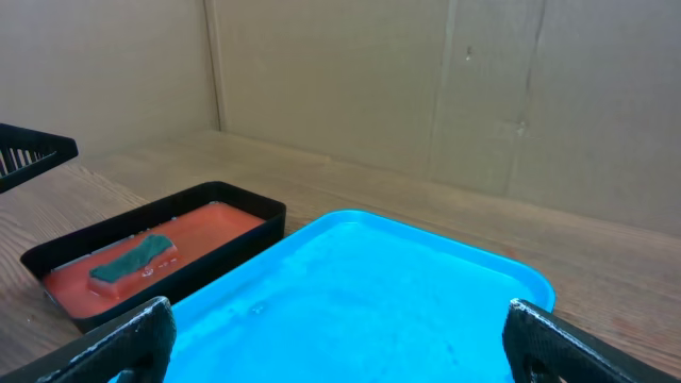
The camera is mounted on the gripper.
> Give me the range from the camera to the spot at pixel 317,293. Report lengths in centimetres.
37.5cm
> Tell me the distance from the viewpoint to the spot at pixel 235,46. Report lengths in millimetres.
892mm
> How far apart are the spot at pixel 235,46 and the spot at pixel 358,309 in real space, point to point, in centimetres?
78.6cm
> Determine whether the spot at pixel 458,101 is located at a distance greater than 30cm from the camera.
yes
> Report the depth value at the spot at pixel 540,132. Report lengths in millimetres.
523mm
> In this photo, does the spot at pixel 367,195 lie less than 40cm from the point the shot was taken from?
no
